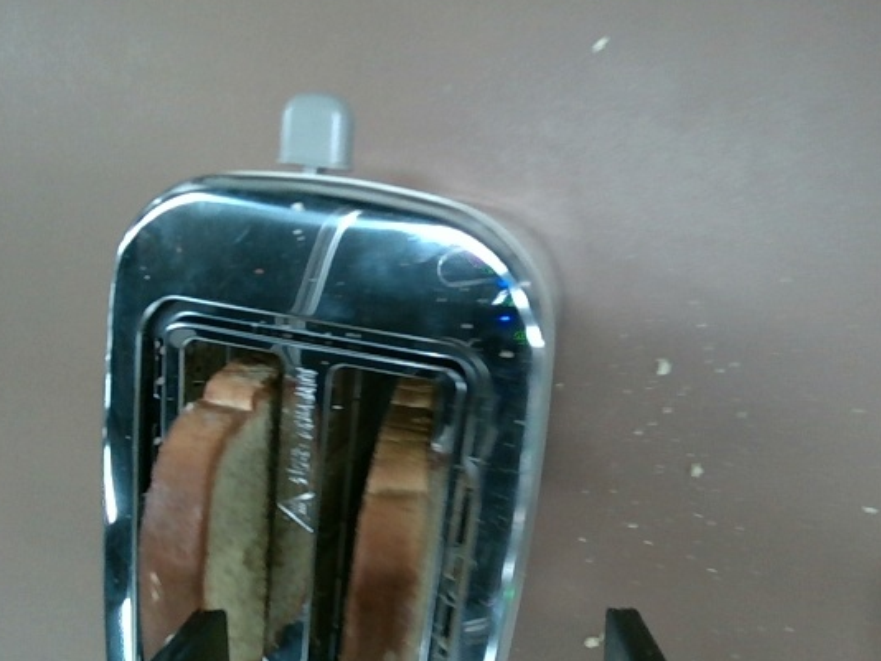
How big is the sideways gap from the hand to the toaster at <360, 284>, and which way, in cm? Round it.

2 centimeters to the left

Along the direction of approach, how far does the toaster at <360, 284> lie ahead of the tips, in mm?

38 millimeters

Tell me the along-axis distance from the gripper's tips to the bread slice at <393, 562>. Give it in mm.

9 millimeters

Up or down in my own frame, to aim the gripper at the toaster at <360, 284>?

up

